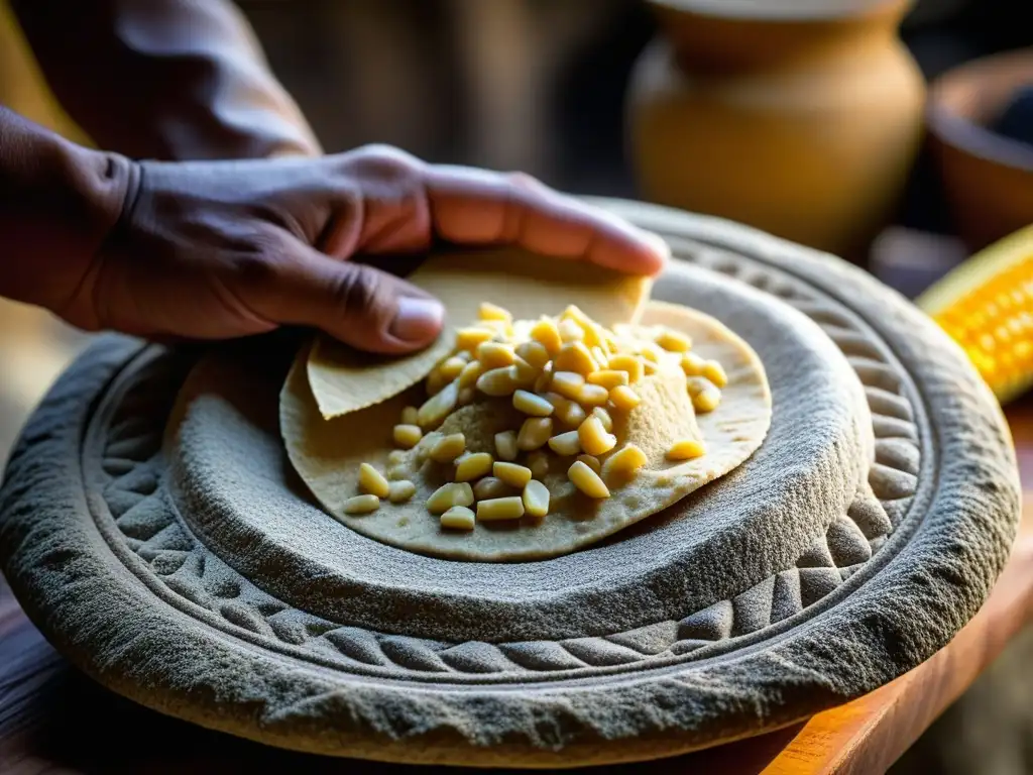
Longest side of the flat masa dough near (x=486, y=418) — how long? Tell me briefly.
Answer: Best guess, 14.8 cm.
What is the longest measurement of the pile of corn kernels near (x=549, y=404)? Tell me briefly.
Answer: It comes to about 12.0 cm.
